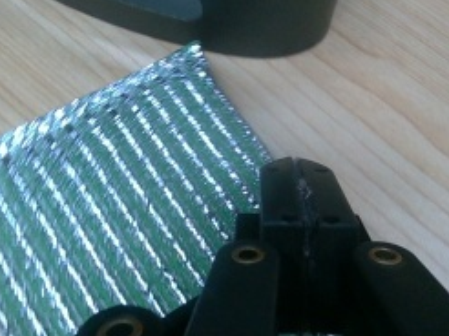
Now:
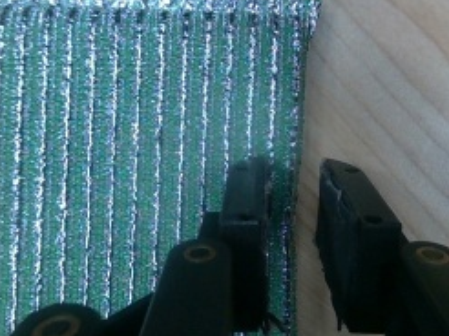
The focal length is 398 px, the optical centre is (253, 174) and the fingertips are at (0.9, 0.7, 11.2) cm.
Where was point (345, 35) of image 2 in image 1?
[332, 111]
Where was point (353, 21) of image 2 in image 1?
[335, 101]
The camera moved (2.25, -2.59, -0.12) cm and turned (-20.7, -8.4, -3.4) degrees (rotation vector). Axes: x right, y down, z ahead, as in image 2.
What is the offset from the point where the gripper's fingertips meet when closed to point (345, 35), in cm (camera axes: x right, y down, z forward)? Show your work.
Same point in image 1: (332, 111)
Lens distortion: small
Without the rotation = (332, 111) rotated by (20.7, 8.4, 3.4) degrees = (420, -52)
Disparity in y = -52 - 35 = -87 px
Pixels from centre = -52 - 174 = -226 px
Depth = (focal length * move down - pixels from centre * move ahead) / disparity = (398 * (-2.59) - (-226) * (-0.12)) / (-87) = (-1030.82 - 27.12) / (-87) = -1057.94 / (-87) = 12.2 cm
Right of the camera = (x - centre x) * depth / focal length = (345 - 253) * 12.2 / 398 = 2.8 cm
Down from the camera = (y - centre y) * depth / focal length = (35 - 174) * 12.2 / 398 = -4.3 cm
Offset = (right, down, depth) - fingertips = (2.8, -4.3, 12.2) - (0.9, 0.7, 11.2) = (1.9, -5.0, 1.0) cm
Is that point where the fingertips would close? no
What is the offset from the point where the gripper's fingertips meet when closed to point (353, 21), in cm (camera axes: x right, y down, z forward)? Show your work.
Same point in image 1: (335, 101)
Lens distortion: small
Without the rotation = (335, 101) rotated by (20.7, 8.4, 3.4) degrees = (426, -66)
Disparity in y = -66 - 21 = -87 px
Pixels from centre = -66 - 174 = -240 px
Depth = (focal length * move down - pixels from centre * move ahead) / disparity = (398 * (-2.59) - (-240) * (-0.12)) / (-87) = (-1030.82 - 28.8) / (-87) = -1059.62 / (-87) = 12.2 cm
Right of the camera = (x - centre x) * depth / focal length = (353 - 253) * 12.2 / 398 = 3.1 cm
Down from the camera = (y - centre y) * depth / focal length = (21 - 174) * 12.2 / 398 = -4.7 cm
Offset = (right, down, depth) - fingertips = (3.1, -4.7, 12.2) - (0.9, 0.7, 11.2) = (2.2, -5.4, 1.0) cm
Is that point where the fingertips would close? no
